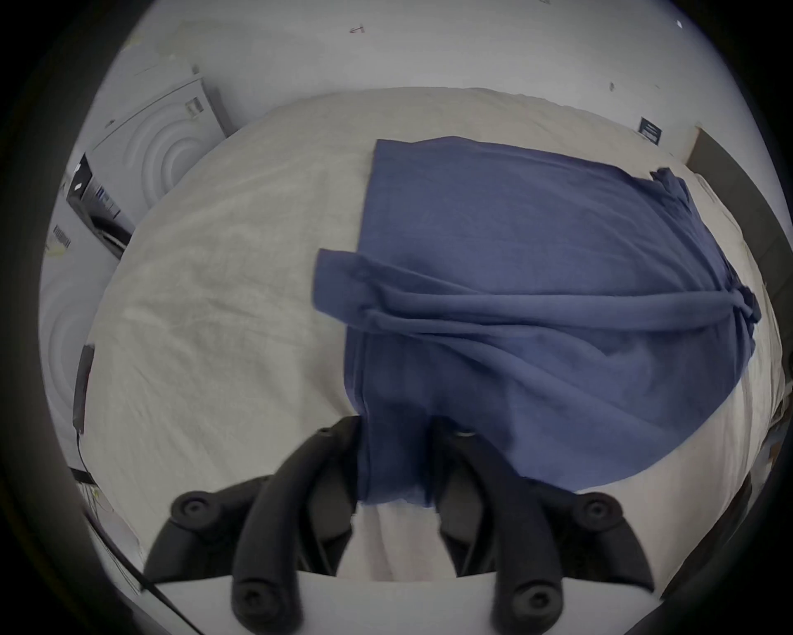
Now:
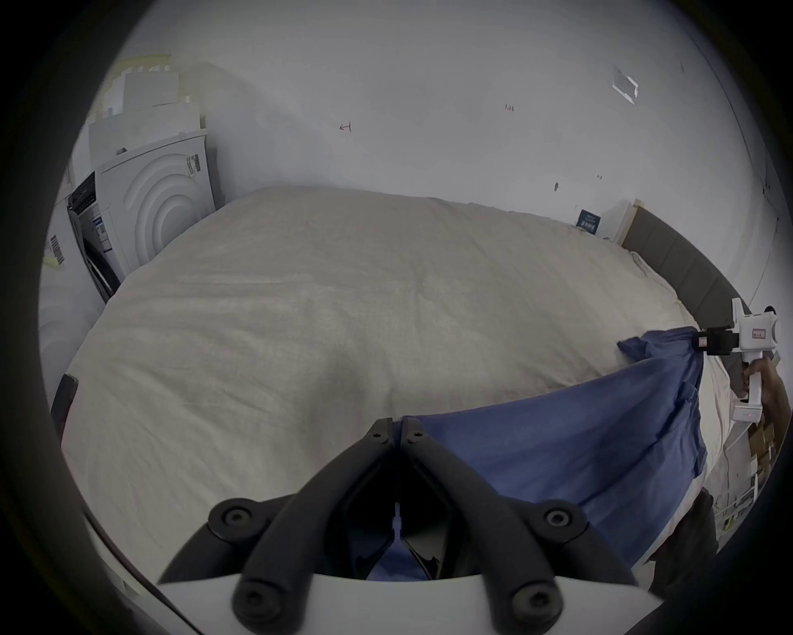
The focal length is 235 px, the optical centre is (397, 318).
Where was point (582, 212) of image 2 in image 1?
[643, 120]
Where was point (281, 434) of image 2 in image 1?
[270, 346]
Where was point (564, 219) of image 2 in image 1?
[625, 123]
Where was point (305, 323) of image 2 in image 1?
[316, 197]
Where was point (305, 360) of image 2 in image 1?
[311, 239]
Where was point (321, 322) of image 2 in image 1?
[338, 192]
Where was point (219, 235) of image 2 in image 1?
[227, 153]
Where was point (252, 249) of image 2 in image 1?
[260, 150]
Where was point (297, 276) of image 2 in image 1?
[310, 156]
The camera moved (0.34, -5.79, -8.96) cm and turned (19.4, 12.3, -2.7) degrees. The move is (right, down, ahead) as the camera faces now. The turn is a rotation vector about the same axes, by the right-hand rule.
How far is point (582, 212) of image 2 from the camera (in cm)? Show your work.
Same point in image 1: (643, 120)
Lens distortion: too large to triangulate
Depth by eye: about 92.1 cm
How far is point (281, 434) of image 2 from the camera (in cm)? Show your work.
Same point in image 1: (270, 346)
Lens distortion: too large to triangulate
Depth by eye: about 19.3 cm
